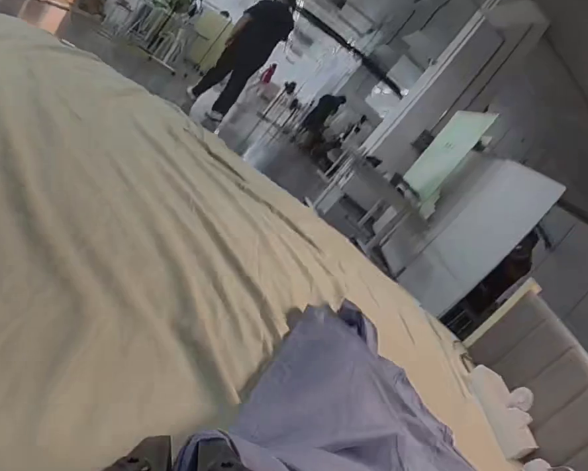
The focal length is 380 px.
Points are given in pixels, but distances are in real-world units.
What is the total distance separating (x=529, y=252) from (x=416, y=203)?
169.8 centimetres

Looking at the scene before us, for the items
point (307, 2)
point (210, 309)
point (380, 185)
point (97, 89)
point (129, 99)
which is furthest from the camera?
point (307, 2)

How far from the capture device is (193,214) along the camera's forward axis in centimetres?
49.4

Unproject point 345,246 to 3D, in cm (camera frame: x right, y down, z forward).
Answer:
(14.4, 2.9, 105.0)

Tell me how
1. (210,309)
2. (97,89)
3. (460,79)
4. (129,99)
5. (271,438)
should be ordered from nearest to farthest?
(271,438) → (210,309) → (97,89) → (129,99) → (460,79)

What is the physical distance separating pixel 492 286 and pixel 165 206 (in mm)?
4550

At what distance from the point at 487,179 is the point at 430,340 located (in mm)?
3311

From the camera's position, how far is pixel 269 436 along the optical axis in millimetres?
262

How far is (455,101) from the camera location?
589.0cm

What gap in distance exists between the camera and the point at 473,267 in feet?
10.13

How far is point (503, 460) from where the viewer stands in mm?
766

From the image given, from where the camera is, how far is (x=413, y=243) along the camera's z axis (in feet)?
13.82

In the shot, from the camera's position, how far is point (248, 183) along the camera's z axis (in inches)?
32.45

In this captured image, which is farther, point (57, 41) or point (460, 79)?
point (460, 79)

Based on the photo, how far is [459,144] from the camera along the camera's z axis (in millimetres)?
4162

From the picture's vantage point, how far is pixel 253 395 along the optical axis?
11.42 inches

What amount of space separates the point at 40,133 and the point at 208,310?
298mm

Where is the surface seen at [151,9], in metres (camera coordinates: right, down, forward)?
(-2.104, -3.842, 5.272)

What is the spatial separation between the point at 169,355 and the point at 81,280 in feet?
0.30

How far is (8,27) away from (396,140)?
602.9cm

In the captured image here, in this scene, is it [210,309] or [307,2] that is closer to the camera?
[210,309]

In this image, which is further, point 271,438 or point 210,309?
point 210,309

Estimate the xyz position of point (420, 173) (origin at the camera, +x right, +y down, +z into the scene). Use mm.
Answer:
(1563, -761, 4510)
